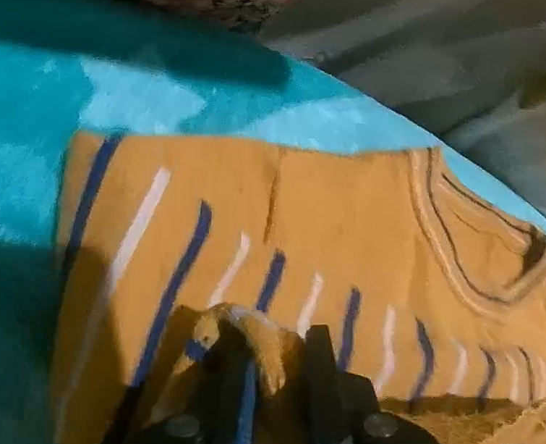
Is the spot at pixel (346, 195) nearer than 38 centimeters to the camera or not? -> Yep
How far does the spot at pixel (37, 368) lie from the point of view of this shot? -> Roughly 13.5 centimeters.
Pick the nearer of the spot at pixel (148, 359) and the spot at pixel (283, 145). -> It looks like the spot at pixel (148, 359) is nearer.
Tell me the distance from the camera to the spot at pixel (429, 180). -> Looks like 23.5 centimeters.
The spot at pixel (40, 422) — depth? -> Depth: 13.0 centimeters.
